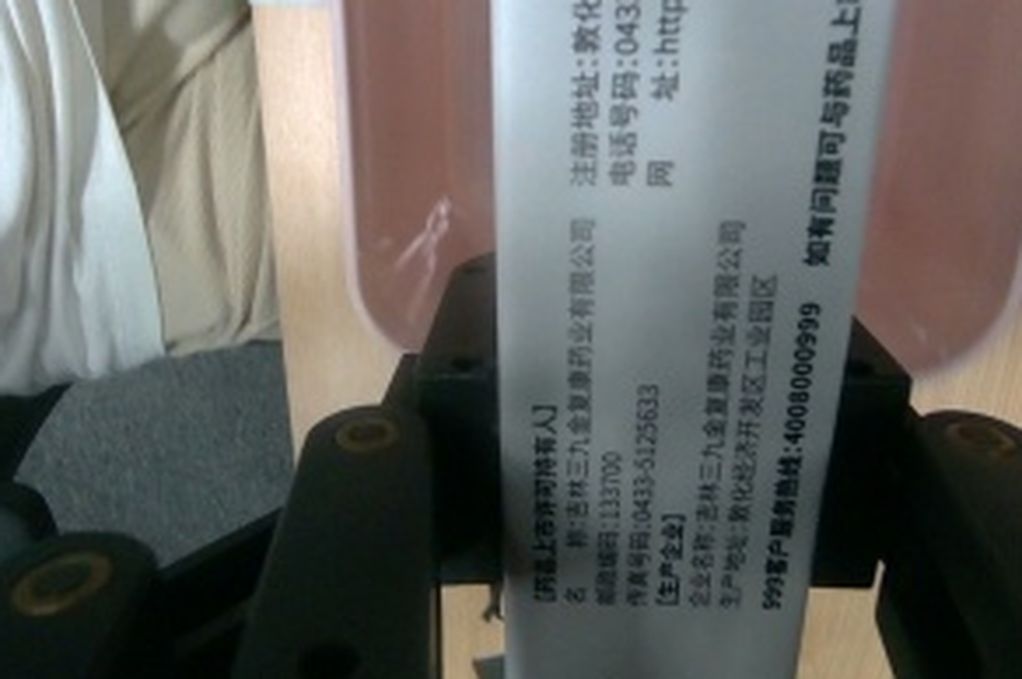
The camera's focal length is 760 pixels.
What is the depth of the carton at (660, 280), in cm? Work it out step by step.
Actual size ≈ 3.0 cm
Endpoints: (498, 280), (855, 280)
Size in the image = 855 − 498 = 357 px
Distance from the camera = focal length × actual size ÷ size in the image = 760 × 3.0 ÷ 357 = 6.4 cm
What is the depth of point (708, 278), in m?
0.07
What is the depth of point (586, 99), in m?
0.06
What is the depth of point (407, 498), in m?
0.06
